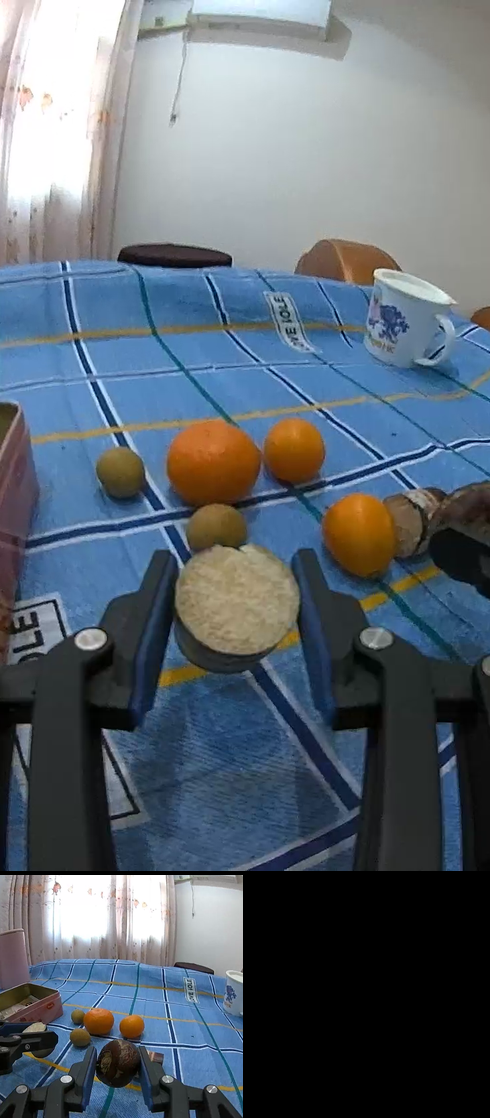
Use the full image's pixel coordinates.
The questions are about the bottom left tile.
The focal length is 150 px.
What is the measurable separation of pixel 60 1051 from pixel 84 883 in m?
1.457

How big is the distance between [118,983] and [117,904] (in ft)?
4.135

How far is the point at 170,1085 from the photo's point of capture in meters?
0.069

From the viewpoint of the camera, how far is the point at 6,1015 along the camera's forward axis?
0.262 meters

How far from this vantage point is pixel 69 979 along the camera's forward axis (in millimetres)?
476

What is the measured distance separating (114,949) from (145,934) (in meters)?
0.654

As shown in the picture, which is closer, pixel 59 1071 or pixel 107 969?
pixel 59 1071

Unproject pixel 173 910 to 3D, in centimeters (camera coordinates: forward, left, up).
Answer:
(205.9, -84.7, 140.1)

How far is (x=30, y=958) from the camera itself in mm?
991

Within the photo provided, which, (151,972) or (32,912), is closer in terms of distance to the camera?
(151,972)

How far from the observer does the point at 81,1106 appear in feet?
0.192

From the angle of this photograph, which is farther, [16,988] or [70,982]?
[70,982]

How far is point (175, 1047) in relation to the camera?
0.652 feet

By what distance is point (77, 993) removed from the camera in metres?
0.388

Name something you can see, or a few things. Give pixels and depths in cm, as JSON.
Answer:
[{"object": "dark brown round fruit", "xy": [118, 1063], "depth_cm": 9.3}]

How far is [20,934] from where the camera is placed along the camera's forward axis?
42.3 cm

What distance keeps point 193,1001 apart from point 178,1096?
0.350 meters

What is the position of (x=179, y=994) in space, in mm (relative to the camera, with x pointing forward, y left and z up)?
(398, -161, 9)
